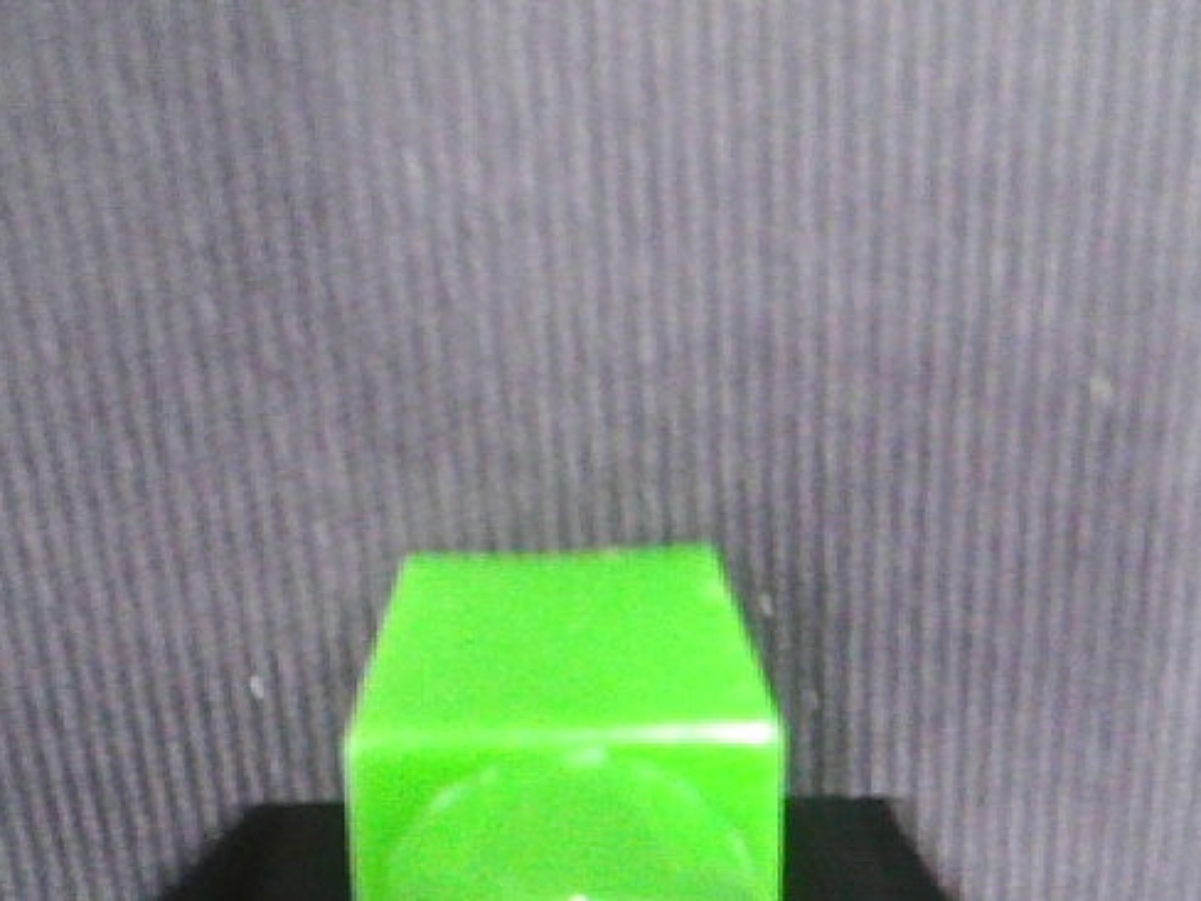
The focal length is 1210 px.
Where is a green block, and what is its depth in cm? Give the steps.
Location: (564, 737)
Endpoints: (353, 864), (778, 864)
Size in the image = 778 - 353 = 425 px
True size ≈ 3.0 cm
Distance from the camera = focal length · true size / size in the image = 1210 · 3.0 / 425 = 8.5 cm
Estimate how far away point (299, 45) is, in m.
0.11
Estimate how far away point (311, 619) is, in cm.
12.5
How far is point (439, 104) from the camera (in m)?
0.11
